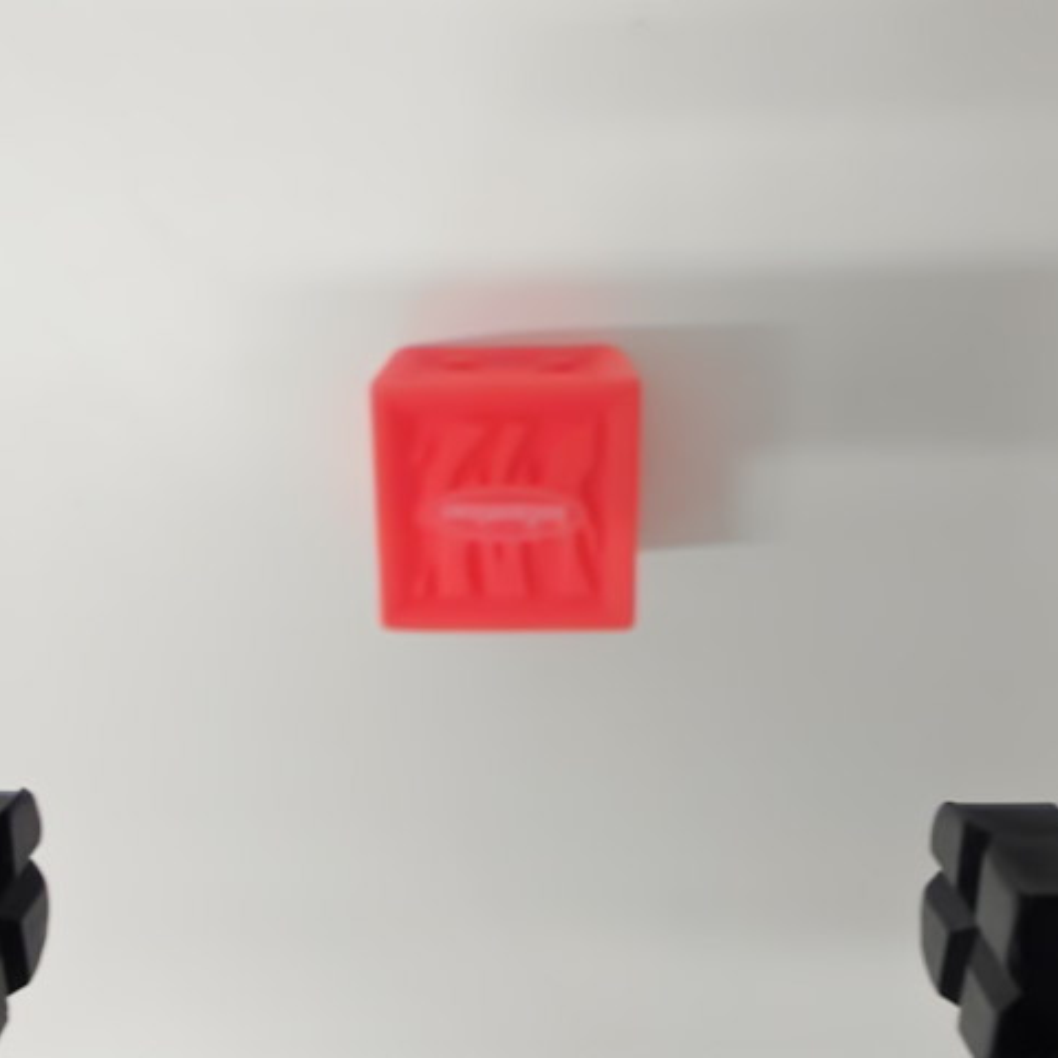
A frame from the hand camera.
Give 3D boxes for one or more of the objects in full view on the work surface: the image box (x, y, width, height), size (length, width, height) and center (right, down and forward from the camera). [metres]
- red cube block: [373, 346, 266, 284], [0.054, 0.052, 0.052], [-0.004, -0.013, 0.250] m

